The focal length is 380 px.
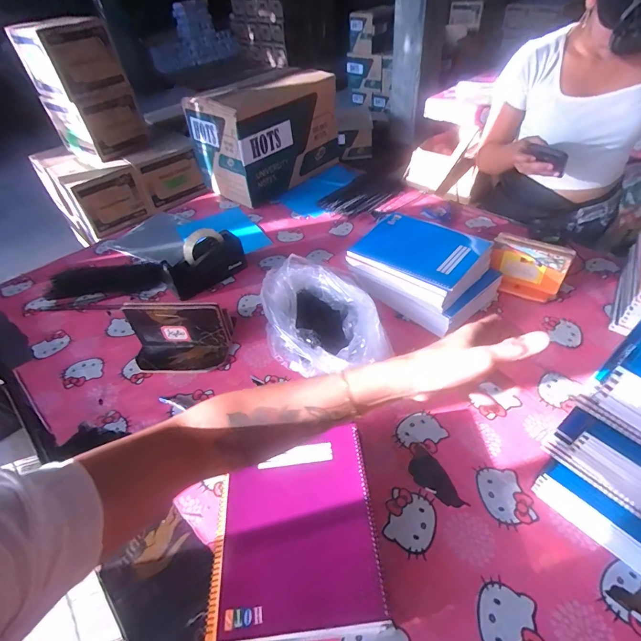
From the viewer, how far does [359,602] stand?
0.44 m

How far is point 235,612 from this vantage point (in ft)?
1.46

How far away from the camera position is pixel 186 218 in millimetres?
1272

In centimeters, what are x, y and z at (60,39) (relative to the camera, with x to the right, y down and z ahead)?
(-133.5, -144.3, 195.1)

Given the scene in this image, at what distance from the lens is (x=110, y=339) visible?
34.65 inches

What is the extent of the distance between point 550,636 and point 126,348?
2.874 ft

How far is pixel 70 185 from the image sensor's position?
6.766ft

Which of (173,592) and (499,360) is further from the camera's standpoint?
(173,592)

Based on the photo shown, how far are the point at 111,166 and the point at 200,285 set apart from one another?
1.63 m

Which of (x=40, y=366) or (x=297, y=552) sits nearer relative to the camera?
(x=297, y=552)

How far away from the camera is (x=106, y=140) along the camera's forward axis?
2.26 meters

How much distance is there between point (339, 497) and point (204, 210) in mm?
1098

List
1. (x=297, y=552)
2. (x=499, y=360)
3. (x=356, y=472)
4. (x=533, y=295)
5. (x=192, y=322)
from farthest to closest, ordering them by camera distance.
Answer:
(x=533, y=295)
(x=192, y=322)
(x=356, y=472)
(x=297, y=552)
(x=499, y=360)

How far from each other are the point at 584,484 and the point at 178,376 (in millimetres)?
713

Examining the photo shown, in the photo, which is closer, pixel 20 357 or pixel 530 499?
pixel 530 499

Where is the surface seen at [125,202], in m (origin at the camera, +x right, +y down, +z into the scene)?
(-1.145, -0.694, 2.227)

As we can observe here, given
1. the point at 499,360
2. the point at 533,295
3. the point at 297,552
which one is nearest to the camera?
the point at 499,360

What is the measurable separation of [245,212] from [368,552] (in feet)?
3.64

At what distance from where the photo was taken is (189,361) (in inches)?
31.66

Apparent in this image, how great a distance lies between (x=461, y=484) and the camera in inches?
22.95

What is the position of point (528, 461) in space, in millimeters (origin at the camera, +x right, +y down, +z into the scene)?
(329, 223, 602)

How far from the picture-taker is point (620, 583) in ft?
1.58

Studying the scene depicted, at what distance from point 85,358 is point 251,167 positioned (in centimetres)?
75.4
